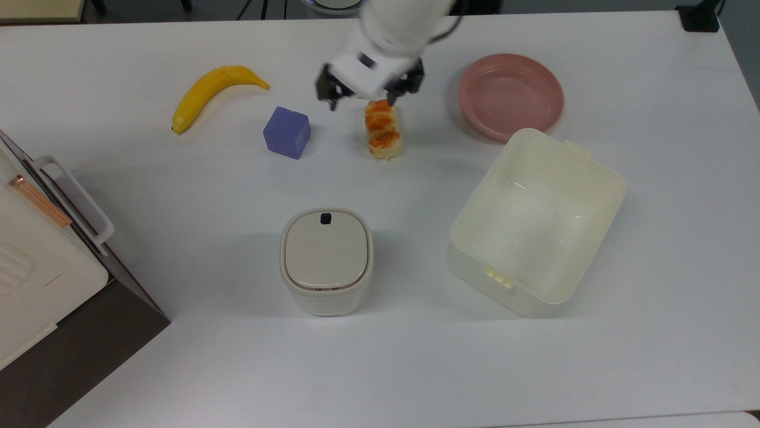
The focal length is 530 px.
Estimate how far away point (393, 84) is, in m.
0.696
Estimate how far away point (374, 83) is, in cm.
61.0
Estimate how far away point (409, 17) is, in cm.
54.0
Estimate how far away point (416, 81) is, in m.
0.757
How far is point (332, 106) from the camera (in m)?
0.791
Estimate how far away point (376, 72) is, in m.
0.610
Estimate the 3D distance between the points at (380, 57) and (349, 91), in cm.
13.7
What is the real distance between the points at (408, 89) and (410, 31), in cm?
22.9
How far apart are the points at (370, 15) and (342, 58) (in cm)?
5.7
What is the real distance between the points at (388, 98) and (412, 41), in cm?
23.8
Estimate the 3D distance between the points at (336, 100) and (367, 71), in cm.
17.0
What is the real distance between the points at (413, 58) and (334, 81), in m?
0.133
